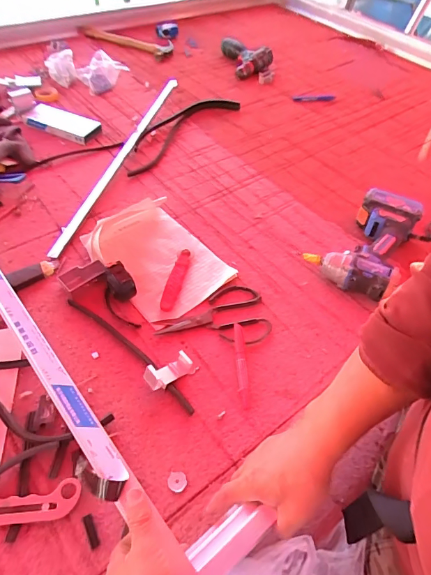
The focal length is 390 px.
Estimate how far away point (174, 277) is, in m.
0.696
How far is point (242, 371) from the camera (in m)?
0.605
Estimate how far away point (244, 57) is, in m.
1.314
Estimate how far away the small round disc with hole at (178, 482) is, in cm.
49.7
